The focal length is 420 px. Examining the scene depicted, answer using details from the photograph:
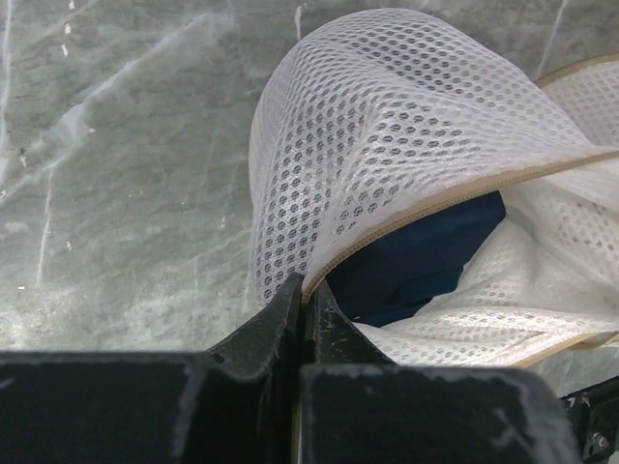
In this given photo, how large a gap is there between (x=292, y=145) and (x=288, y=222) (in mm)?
30

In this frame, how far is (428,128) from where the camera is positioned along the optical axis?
13.8 centimetres

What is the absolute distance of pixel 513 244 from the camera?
0.703 feet

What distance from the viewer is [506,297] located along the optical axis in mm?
203

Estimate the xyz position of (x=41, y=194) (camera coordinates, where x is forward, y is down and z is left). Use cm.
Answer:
(20.0, -1.8, 12.6)

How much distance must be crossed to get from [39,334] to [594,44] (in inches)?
15.67

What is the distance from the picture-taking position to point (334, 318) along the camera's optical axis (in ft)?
0.327

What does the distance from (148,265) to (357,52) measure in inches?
5.88

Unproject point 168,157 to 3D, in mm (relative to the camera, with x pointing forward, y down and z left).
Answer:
(215, -38, 71)

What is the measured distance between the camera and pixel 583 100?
0.237 metres

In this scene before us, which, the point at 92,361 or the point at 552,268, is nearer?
the point at 92,361

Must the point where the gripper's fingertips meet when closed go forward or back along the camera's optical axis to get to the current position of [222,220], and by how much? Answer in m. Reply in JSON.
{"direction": "forward", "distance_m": 0.082}

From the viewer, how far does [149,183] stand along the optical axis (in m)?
0.215

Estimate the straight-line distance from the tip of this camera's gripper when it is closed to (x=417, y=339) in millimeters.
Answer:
68

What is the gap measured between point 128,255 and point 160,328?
0.045 m

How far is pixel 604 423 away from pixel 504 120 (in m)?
0.402

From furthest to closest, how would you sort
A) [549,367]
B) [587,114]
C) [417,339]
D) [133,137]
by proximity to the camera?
[549,367] > [587,114] > [133,137] > [417,339]

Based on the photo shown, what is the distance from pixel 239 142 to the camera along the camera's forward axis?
0.225 metres

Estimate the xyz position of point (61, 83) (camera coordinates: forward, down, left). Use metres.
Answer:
(0.192, -0.067, 0.112)

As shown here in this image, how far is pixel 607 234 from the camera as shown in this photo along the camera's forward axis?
0.615 ft

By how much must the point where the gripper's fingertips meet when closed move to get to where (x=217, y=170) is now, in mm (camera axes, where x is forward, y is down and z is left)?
(75, -51, 49)

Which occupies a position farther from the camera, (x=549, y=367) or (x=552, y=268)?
(x=549, y=367)

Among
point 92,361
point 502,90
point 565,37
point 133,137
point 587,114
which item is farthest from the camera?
point 565,37

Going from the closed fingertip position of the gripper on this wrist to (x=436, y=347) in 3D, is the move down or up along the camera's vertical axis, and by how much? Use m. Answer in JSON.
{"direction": "down", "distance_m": 0.033}

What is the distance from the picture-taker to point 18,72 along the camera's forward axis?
0.186 meters
